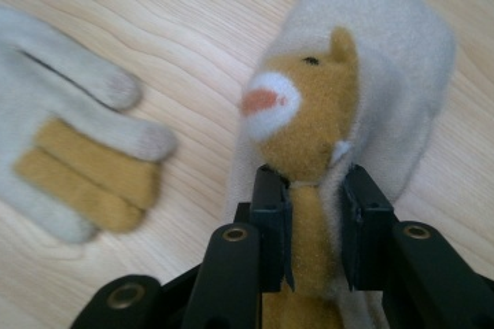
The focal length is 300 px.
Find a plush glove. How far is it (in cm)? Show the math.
Pixel: (78, 154)
Endpoints: (12, 205), (101, 58)
Size in the image = √((101 − 12)² + (205 − 58)²) = 172 px
Physical size ≈ 9.2 cm
Distance from the camera = focal length × physical size / size in the image = 300 × 9.2 / 172 = 16.0 cm
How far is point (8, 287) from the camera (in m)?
0.152
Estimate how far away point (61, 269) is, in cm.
15.5
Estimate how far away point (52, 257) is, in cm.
15.6
